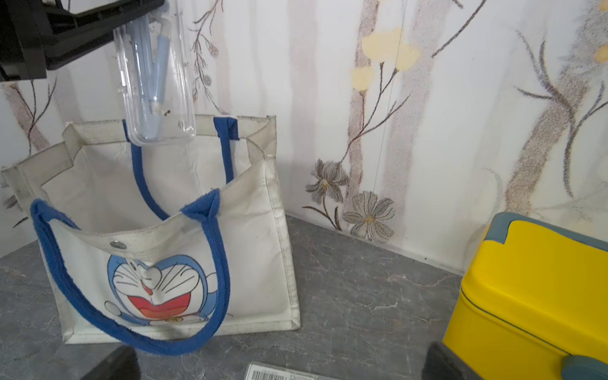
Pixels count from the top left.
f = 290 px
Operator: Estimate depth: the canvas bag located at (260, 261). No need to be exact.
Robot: 13 in
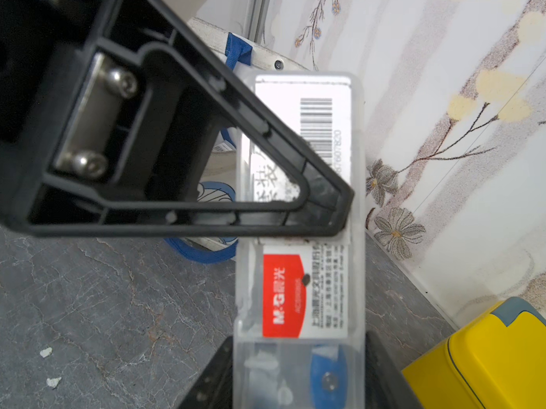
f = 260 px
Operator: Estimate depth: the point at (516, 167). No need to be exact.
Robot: 14 in
